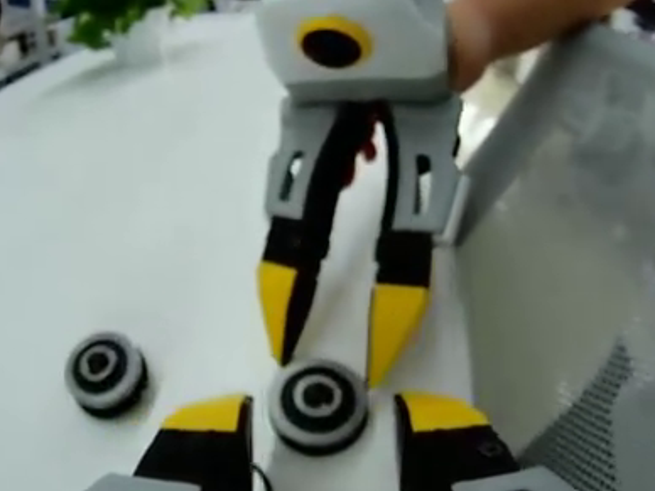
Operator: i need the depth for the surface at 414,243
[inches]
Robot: 5.6 in
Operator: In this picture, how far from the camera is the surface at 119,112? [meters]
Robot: 0.427 m
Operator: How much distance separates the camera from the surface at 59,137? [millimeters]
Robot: 374 mm
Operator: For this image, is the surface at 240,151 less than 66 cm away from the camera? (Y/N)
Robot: Y
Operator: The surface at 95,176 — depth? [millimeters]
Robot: 296 mm
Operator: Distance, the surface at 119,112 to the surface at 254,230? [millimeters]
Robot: 354 mm
